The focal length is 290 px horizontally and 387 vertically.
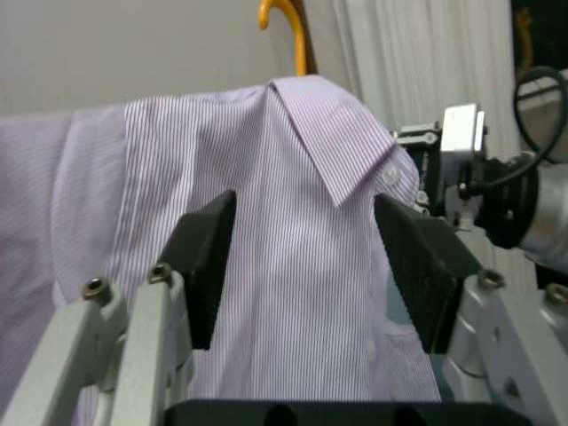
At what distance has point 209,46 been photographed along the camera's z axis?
799 mm

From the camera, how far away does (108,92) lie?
2.102 feet

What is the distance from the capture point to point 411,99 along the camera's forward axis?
45.05 inches

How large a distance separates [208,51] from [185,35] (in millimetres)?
67

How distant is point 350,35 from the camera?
1.212 metres

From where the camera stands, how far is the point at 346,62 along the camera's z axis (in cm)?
123.1

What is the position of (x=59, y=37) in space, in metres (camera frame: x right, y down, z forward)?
(-0.454, -0.270, 0.587)

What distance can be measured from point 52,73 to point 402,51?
43.51 inches

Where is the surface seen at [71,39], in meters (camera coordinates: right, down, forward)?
(-0.440, -0.273, 0.599)

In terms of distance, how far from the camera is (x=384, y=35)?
1132 millimetres

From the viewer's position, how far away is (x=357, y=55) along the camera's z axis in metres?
1.217

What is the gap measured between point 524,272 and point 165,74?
1263mm

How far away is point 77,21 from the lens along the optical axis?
1.989 feet

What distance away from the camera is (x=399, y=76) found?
114.5 centimetres

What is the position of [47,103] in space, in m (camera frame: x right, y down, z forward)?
(-0.470, -0.166, 0.576)
